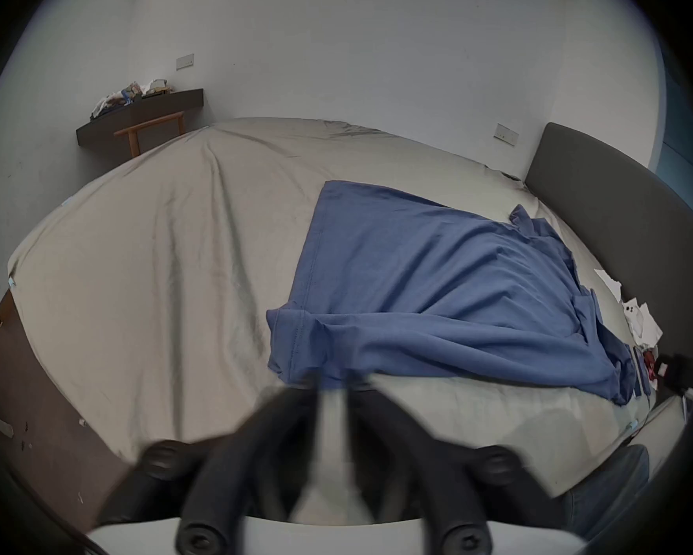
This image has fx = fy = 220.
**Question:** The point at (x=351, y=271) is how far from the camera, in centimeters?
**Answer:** 25.9 cm

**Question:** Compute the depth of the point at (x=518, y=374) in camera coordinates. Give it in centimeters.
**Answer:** 17.1 cm

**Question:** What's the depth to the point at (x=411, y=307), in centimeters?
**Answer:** 23.5 cm

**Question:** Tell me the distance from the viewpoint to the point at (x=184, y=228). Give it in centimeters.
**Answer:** 26.1 cm

